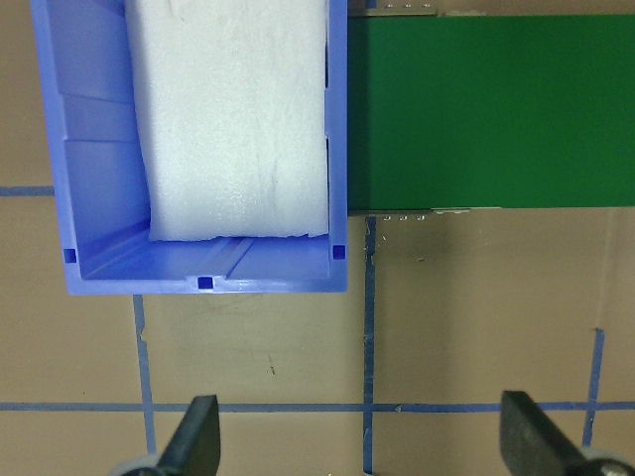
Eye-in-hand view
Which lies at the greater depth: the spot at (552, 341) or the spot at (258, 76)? spot at (552, 341)
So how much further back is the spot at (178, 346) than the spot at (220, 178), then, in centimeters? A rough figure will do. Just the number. 7
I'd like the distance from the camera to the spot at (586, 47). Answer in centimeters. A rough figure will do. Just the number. 35
